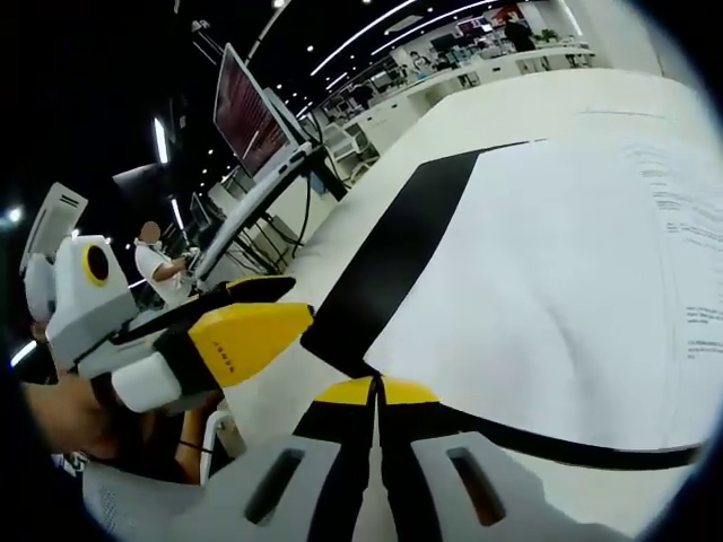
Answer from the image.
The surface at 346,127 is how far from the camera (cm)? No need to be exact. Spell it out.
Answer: Two hundred sixty-seven centimetres.
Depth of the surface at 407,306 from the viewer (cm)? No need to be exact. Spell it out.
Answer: Eighteen centimetres.
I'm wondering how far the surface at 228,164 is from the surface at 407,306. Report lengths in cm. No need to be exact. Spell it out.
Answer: Six hundred five centimetres.
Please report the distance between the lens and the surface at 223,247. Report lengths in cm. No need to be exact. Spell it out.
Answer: Twenty-nine centimetres.
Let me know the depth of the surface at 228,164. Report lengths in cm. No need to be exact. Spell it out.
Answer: Four hundred forty-three centimetres.
